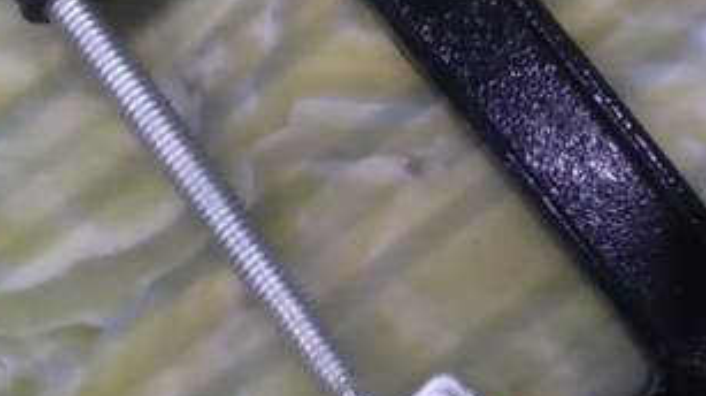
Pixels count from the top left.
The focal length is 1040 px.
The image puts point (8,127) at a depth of 37.2 cm.
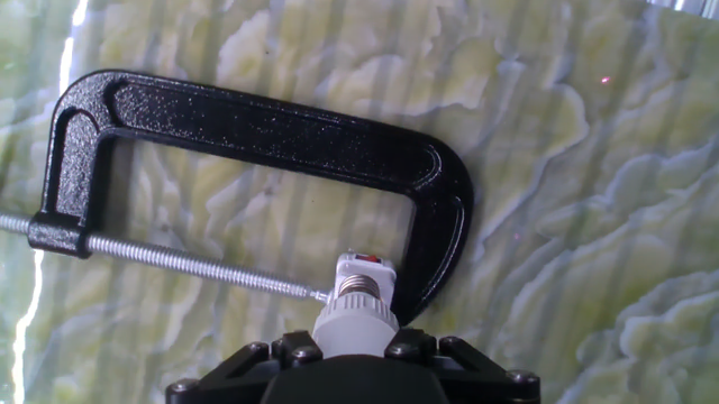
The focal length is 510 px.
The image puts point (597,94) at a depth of 35.0 cm.
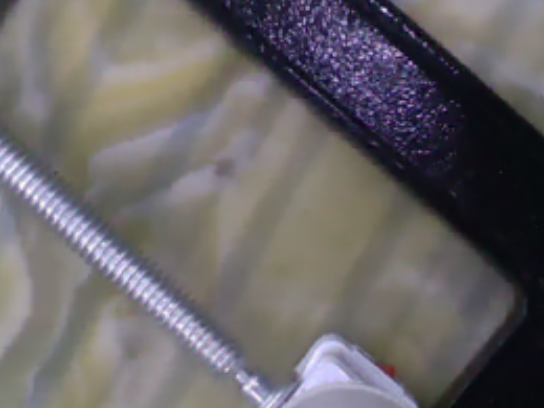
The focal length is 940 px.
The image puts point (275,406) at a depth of 30.6 cm.
